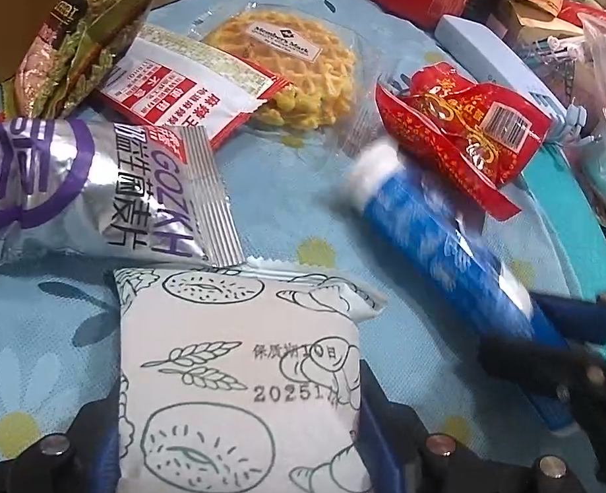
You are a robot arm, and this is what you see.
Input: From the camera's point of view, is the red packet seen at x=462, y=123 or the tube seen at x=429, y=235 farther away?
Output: The red packet.
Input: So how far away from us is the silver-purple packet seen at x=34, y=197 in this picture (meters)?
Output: Around 0.099 m.
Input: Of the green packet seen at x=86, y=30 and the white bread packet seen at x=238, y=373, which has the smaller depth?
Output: The white bread packet.
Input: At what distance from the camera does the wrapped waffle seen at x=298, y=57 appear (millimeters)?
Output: Around 195 mm.
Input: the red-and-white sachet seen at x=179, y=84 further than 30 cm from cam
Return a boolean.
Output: False
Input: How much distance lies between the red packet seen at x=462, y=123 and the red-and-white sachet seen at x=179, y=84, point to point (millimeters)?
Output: Around 148 mm.
